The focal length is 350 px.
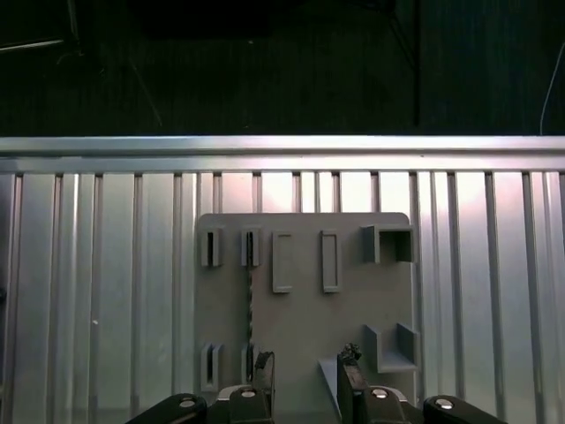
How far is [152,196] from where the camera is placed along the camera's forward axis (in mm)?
348

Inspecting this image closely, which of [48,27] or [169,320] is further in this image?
[48,27]

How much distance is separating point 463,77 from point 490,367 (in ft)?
3.985

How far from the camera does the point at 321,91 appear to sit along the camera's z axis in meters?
1.236

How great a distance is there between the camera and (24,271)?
1.110 ft

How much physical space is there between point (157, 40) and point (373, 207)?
3.994 feet

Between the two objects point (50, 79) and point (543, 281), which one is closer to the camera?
point (543, 281)

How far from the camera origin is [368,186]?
1.165 ft

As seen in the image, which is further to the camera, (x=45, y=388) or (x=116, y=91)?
(x=116, y=91)

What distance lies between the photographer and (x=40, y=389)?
332 mm

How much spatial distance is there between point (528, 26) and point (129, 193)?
1585mm

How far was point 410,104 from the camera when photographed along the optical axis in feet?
4.065

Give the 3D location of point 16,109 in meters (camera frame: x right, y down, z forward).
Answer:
(-0.933, -0.377, 1.218)

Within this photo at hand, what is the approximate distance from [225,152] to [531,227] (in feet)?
1.064

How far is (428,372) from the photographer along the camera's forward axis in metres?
0.342

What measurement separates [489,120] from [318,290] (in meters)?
1.226

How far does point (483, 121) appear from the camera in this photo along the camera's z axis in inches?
48.99

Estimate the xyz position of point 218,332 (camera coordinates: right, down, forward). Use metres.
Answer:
(-0.060, 0.111, 0.334)

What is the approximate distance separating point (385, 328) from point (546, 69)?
1.441 meters

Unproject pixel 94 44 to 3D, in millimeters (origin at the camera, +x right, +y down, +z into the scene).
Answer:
(-671, -620, 1246)

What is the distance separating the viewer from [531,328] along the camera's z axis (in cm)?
34.8
